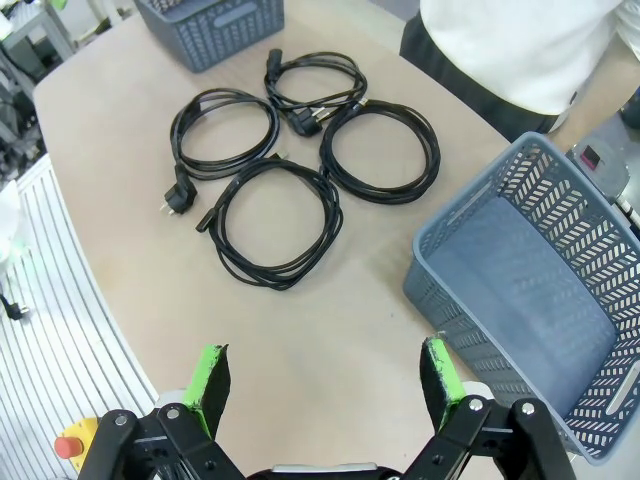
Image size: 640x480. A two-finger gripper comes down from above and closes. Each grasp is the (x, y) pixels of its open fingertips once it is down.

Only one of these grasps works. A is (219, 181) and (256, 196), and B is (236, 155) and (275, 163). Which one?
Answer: A

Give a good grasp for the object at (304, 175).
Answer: [[310, 237], [340, 251]]

